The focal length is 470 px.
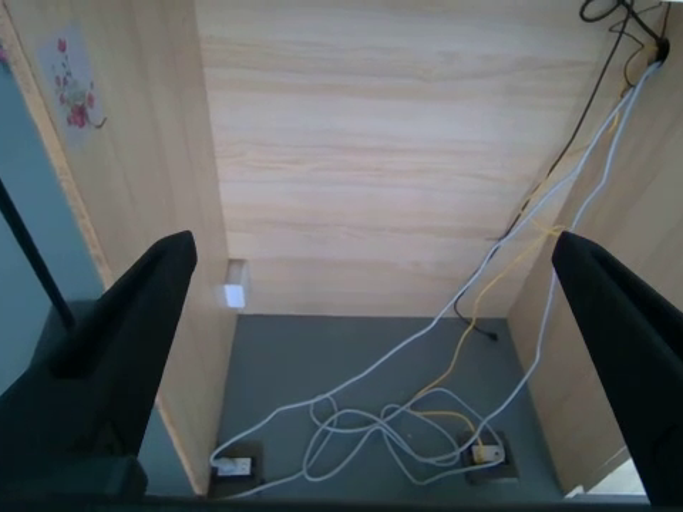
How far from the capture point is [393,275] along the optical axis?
1137 millimetres

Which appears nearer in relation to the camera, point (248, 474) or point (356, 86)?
point (356, 86)

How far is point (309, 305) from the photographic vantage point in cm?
119.3

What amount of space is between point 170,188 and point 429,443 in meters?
0.757

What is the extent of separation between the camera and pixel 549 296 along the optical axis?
105.3 cm

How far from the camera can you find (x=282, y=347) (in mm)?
1133

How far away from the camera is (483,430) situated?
1.056 metres

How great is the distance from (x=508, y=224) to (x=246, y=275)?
57.9cm

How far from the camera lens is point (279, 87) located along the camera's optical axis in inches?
31.74

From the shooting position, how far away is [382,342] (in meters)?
1.167

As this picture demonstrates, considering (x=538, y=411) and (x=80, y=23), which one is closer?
(x=80, y=23)

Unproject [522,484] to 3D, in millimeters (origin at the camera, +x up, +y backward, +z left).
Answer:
(-480, -998, -380)

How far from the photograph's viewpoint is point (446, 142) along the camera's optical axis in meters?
0.896

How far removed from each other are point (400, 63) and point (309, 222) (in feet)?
1.199

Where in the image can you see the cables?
(373, 425)

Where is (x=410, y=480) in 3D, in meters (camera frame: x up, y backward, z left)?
(-0.463, -0.979, -0.142)

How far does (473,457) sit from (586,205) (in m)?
0.567

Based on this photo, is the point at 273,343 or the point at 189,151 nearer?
the point at 189,151
